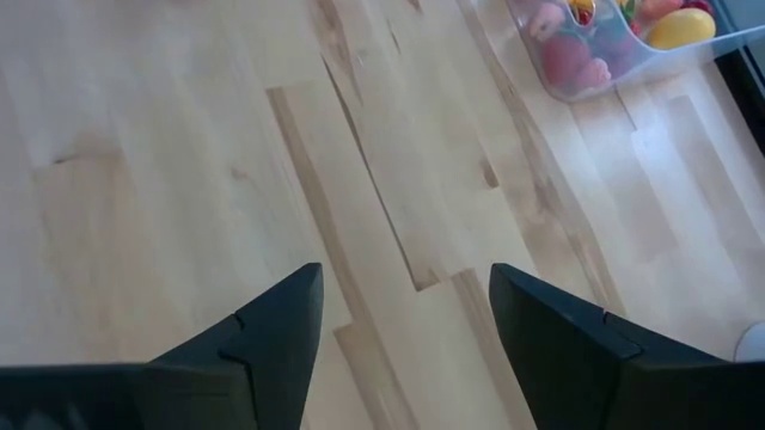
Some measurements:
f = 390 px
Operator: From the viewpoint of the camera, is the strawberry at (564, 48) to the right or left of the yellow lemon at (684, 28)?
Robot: left
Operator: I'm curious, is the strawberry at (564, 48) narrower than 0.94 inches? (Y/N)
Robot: N
